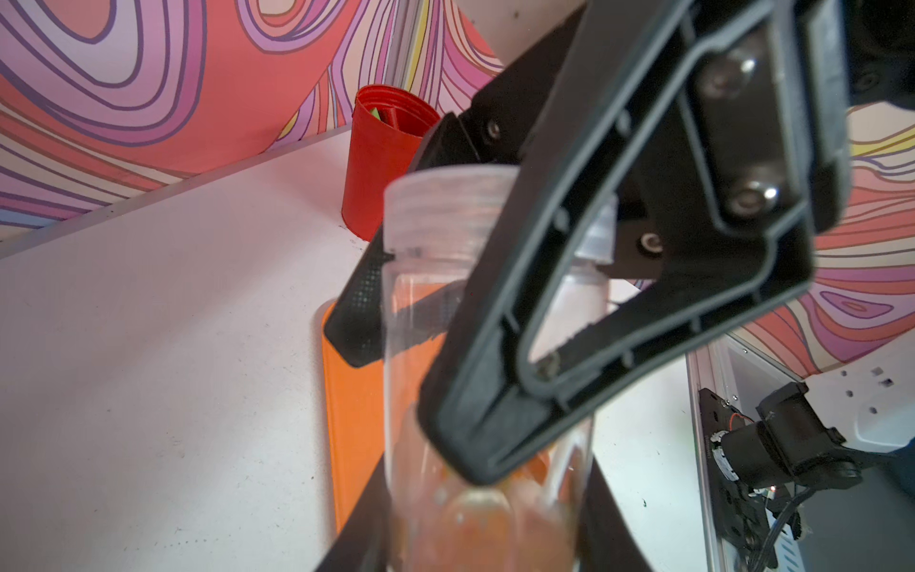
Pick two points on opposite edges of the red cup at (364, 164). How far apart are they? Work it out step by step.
Actual size ≈ 16.0 cm
Opposite edges: (342, 205), (406, 91)
Apparent size = √((406 − 342)² + (205 − 91)²) = 131 px
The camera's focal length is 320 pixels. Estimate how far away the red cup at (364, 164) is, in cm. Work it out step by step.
Distance = focal length × actual size / apparent size = 320 × 16.0 / 131 = 39.1 cm
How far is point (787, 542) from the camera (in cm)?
38.1
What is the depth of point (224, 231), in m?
0.366
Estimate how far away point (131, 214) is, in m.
0.338
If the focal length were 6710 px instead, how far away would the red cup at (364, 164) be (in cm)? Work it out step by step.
Distance = focal length × actual size / apparent size = 6710 × 16.0 / 131 = 819.5 cm
